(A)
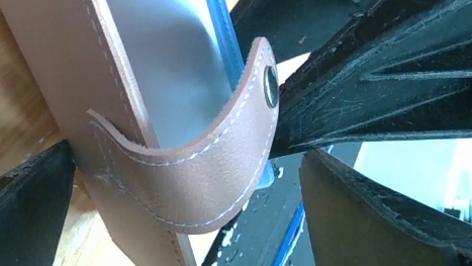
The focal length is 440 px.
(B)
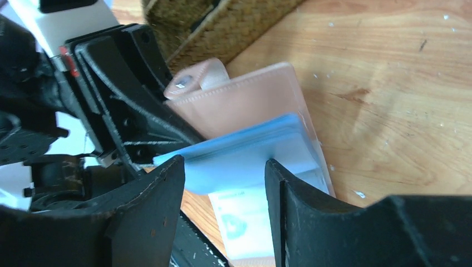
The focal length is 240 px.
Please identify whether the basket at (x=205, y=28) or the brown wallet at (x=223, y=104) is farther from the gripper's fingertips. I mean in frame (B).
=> the basket
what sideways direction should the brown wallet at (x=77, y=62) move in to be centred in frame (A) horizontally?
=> right
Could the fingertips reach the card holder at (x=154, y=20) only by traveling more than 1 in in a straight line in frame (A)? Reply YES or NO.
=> YES
